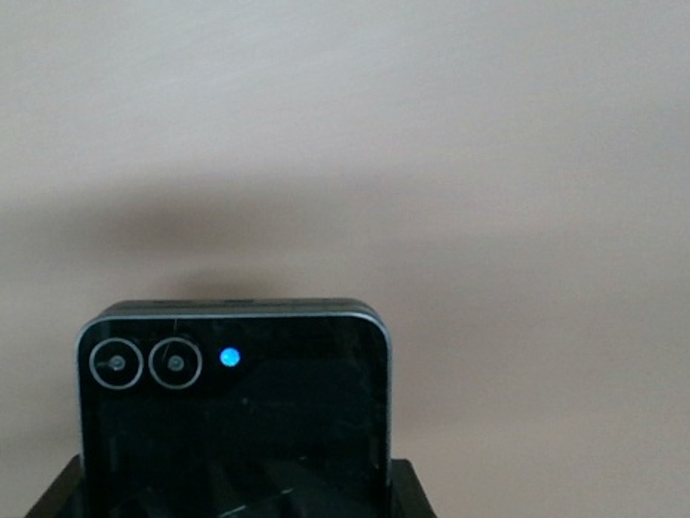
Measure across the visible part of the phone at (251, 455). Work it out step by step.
Actual span ≈ 7.4 cm
Opposite edges: (82, 455), (389, 455)
Apparent span = 389 − 82 = 307 px
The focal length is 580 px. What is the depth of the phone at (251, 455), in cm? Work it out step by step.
Depth = focal length × actual span ÷ apparent span = 580 × 7.4 ÷ 307 = 14.0 cm
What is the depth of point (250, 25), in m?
0.210
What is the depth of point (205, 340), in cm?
13.4
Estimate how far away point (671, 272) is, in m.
0.250
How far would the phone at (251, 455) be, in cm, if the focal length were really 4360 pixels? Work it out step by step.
Depth = focal length × actual span ÷ apparent span = 4360 × 7.4 ÷ 307 = 105.1 cm
